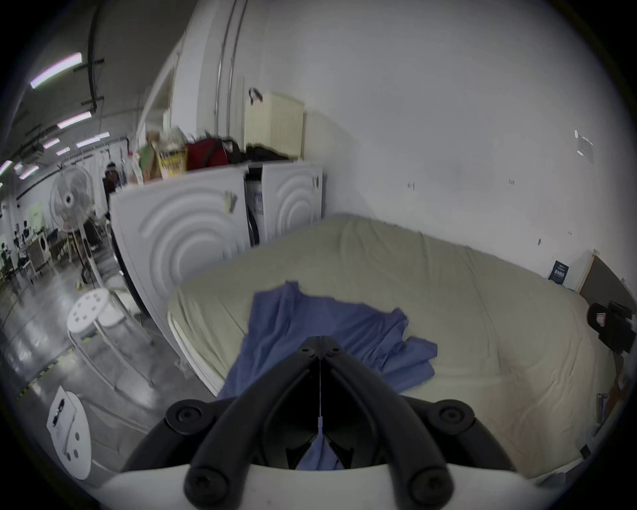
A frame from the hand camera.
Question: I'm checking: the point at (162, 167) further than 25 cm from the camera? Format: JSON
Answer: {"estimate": true}

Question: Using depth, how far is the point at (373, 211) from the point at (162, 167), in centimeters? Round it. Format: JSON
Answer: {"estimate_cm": 122}

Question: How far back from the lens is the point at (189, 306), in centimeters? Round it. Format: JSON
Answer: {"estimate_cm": 40}

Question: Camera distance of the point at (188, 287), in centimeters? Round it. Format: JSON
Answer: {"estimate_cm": 48}

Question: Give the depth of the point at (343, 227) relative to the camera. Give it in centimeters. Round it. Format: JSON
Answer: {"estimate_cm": 97}

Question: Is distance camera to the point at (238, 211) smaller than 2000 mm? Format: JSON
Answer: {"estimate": true}

